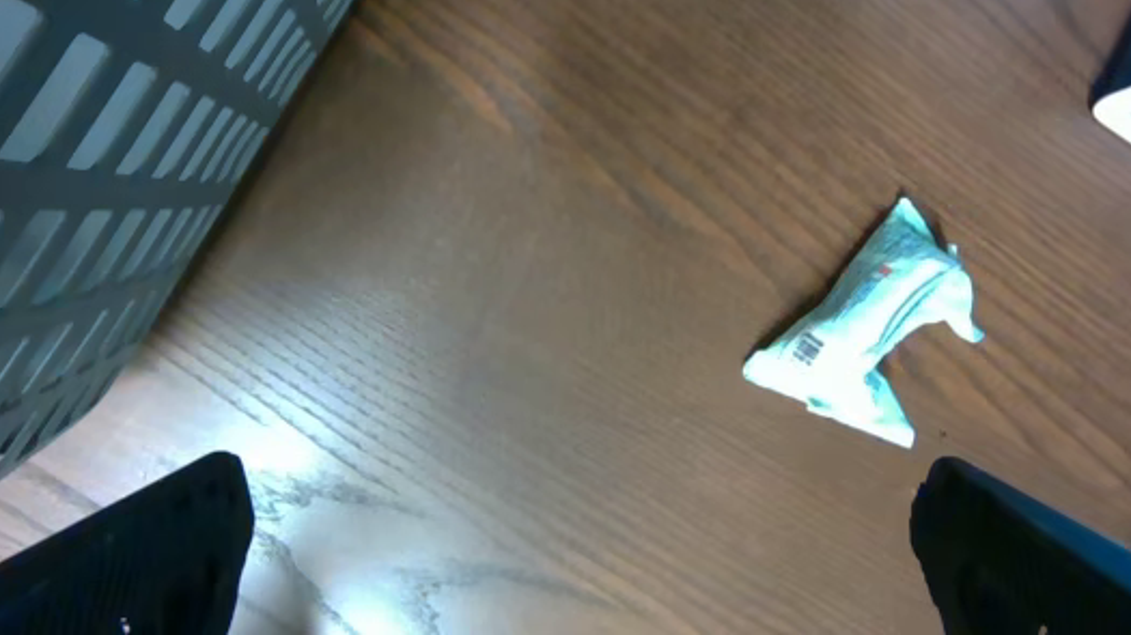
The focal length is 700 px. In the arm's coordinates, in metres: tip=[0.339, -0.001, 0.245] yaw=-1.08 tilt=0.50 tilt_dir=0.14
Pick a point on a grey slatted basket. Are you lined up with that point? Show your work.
Grey slatted basket: at (78, 128)
Where the gripper would land: (478, 320)
Error right in the picture ≈ -0.091 m
Error up in the picture ≈ 0.058 m
Picture right, in the arm's axes = (cos(yaw), sin(yaw)) = (cos(-1.08), sin(-1.08)) = (0.471, -0.882)
Picture up, in the arm's axes = (-sin(yaw), cos(yaw)) = (0.882, 0.471)
Move = error right × picture right + error up × picture up = -0.091 × (0.471, -0.882) + 0.058 × (0.882, 0.471) = (0.008, 0.108) m
New position = tip + move = (0.339, -0.001) + (0.008, 0.108) = (0.347, 0.107) m
Distance to move = √(0.008² + 0.108²) = 0.108 m
Lined up (within 0.02 m)? 0.108 ≥ 0.02, so no
